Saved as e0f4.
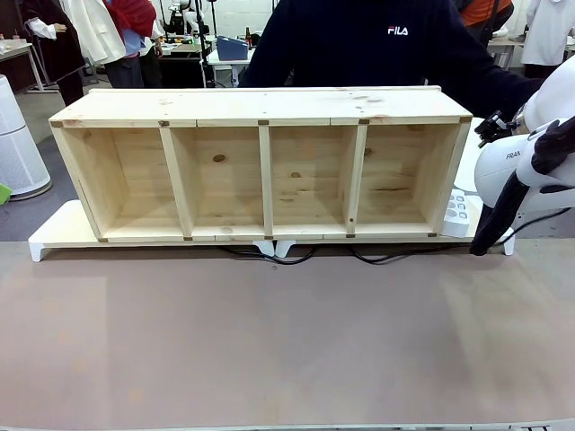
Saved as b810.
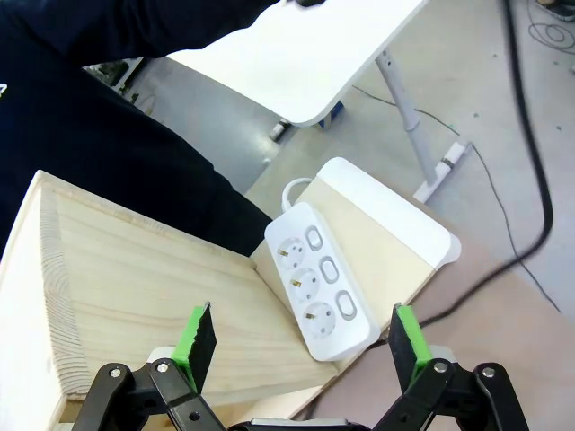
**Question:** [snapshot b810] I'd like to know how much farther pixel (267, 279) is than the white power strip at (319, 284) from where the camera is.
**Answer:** 8.4 centimeters.

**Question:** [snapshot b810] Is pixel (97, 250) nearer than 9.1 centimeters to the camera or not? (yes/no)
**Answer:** No.

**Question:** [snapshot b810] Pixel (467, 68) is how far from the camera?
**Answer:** 139.8 centimeters.

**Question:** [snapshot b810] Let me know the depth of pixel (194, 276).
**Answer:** 28.7 centimeters.

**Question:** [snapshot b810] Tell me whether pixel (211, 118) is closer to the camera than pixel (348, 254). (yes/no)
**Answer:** No.

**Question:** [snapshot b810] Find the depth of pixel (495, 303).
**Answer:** 30.8 centimeters.

